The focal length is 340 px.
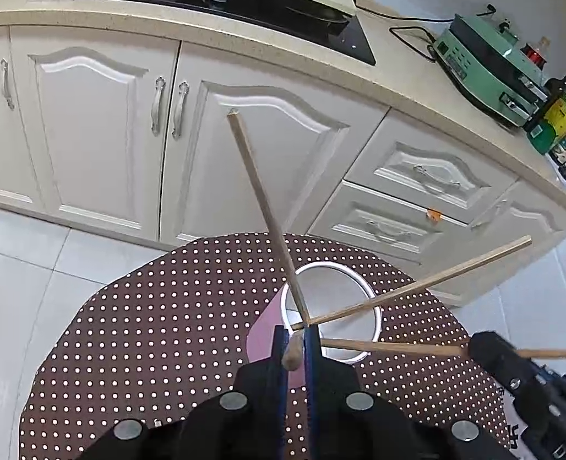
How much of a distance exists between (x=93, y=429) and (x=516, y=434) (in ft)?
3.314

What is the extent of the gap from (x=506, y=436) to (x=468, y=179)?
57.6cm

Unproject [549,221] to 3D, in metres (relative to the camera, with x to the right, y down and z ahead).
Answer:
(0.797, -0.041, 0.790)

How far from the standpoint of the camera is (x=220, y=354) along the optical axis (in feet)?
0.964

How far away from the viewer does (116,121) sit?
643mm

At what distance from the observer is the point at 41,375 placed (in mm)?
222

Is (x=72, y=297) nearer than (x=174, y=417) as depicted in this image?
No

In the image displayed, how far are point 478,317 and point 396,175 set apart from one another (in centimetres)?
83.8

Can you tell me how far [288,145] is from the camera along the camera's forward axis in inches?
27.20

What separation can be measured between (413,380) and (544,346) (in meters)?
0.882

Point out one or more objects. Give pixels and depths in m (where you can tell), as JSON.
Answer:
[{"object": "round dotted table", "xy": [161, 329], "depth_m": 0.289}, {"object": "pink cup", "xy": [331, 307]}, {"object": "wooden chopstick", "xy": [270, 220]}]

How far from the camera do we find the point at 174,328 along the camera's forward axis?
0.966 feet

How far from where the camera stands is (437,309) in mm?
409

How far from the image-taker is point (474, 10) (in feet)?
2.684

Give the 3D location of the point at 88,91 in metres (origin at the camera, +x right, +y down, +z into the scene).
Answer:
(-0.400, -0.289, 0.577)

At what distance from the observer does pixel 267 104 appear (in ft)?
2.008

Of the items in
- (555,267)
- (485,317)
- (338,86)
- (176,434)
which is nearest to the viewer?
(176,434)

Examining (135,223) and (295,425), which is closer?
(295,425)
